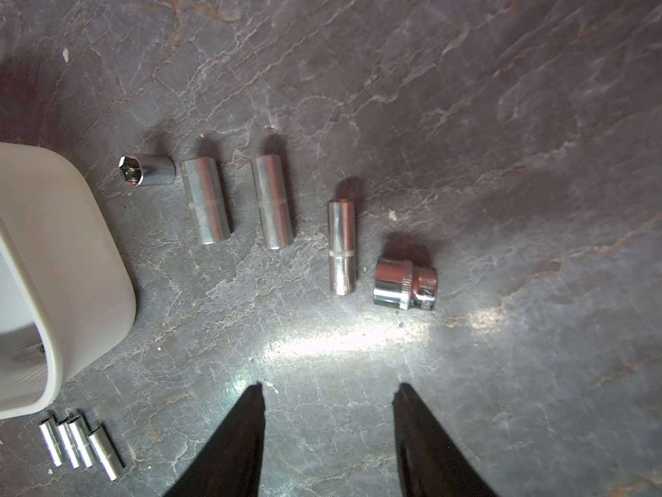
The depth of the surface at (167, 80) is 16.5 centimeters.
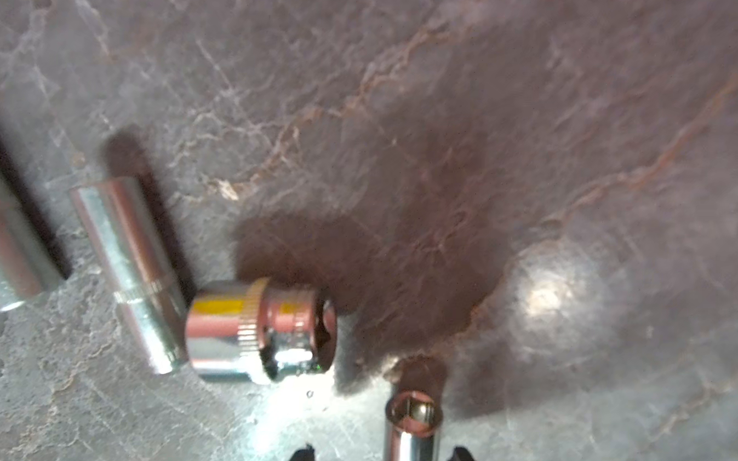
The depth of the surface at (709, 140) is 7.7 centimeters.
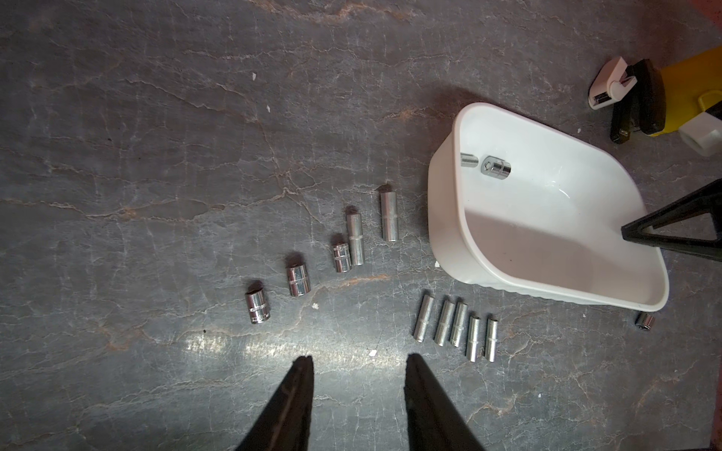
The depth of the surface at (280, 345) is 24.1 centimeters.
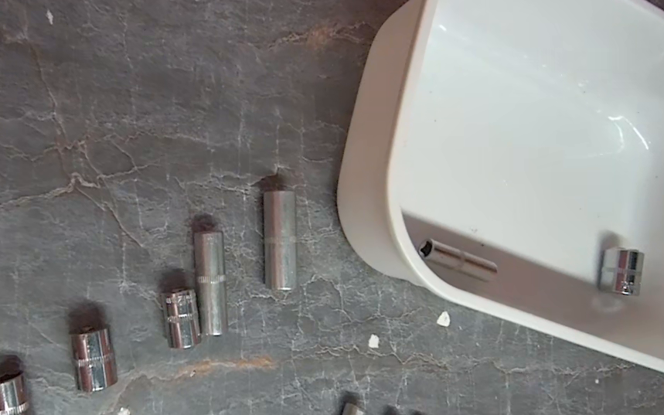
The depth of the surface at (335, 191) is 29.9 centimeters.
